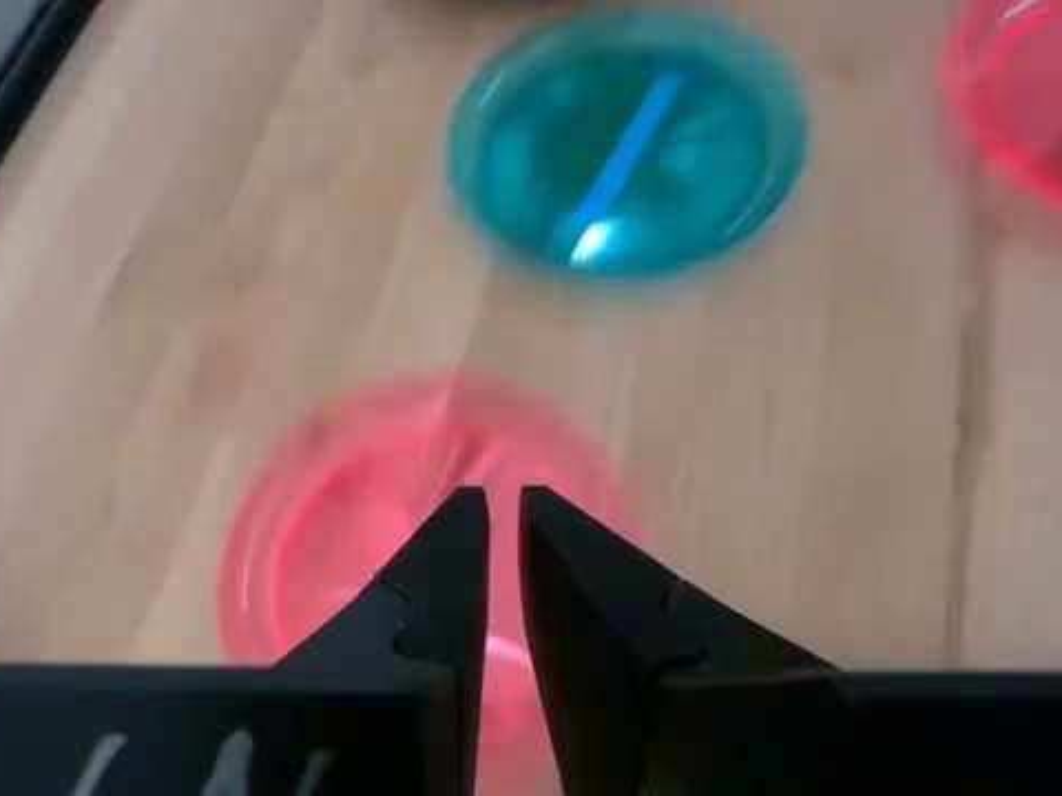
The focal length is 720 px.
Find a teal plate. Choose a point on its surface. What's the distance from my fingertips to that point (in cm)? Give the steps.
Where the fingertips would meet: at (501, 530), depth ≈ 11.0 cm
Teal plate: at (629, 129), depth ≈ 33.5 cm
Ahead = object depth − fingertip depth = 33.5 − 11.0 = 22.5 cm
Right of the fingertips ≈ 8.1 cm
Down from the fingertips ≈ -14.9 cm
Distance = √(ahead² + right² + down²) = √(22.5² + 8.1² + (-14.9)²) = 28.2 cm
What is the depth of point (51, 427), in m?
0.334
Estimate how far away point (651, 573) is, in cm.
7.6
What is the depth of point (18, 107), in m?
0.417
